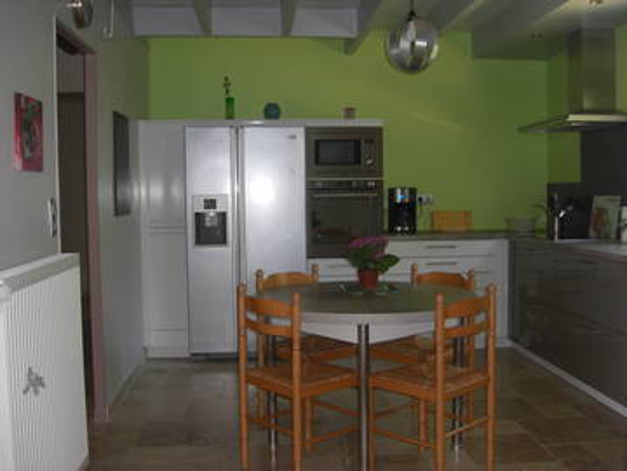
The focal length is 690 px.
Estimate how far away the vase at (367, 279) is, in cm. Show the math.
Endpoints: (368, 269), (368, 291)
True size: about 11.5 cm
Size in pixels = 291 - 269 = 22 px
Distance = focal length * true size / size in pixels = 690 * 11.5 / 22 = 360.7 cm
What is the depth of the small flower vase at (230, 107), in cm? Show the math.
Endpoints: (229, 96), (230, 119)
True size: about 18.1 cm
Size in pixels = sqrt((230 - 229)^2 + (119 - 96)^2) = 23 px
Distance = focal length * true size / size in pixels = 690 * 18.1 / 23 = 543.0 cm
